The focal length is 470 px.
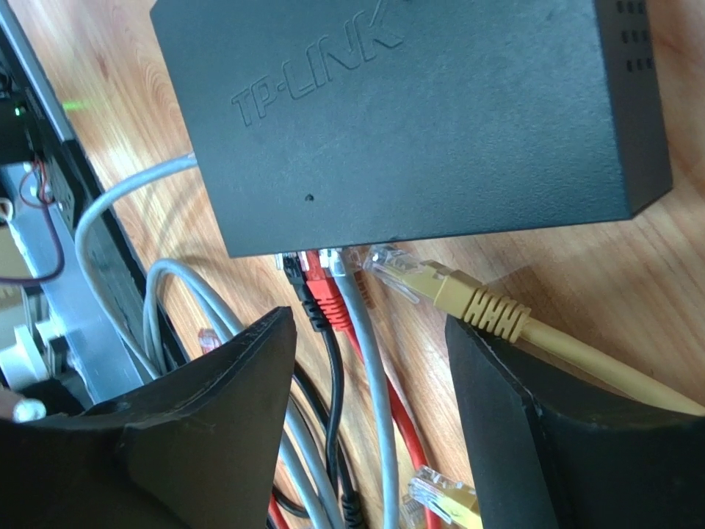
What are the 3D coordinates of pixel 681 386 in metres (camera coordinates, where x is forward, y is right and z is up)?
(0.105, 0.076, -0.028)

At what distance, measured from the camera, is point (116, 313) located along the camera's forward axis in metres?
0.475

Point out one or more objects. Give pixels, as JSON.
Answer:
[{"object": "cables", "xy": [482, 312]}]

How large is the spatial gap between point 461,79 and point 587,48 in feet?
0.083

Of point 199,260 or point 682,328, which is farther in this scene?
point 199,260

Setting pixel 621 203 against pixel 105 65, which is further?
pixel 105 65

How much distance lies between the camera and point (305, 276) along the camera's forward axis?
0.593 feet

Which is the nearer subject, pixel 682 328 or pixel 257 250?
pixel 682 328

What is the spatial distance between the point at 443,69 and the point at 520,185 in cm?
2.9

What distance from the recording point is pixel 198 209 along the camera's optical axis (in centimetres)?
27.1

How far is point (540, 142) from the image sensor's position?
8.6 cm

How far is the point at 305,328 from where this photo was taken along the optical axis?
0.225 m

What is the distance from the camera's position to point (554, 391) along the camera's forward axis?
0.078m

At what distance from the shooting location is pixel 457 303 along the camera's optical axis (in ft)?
0.395

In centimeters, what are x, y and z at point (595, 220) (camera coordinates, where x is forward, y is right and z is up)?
(8.3, 4.4, 0.8)

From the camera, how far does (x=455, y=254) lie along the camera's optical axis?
143mm

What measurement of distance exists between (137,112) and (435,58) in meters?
0.249
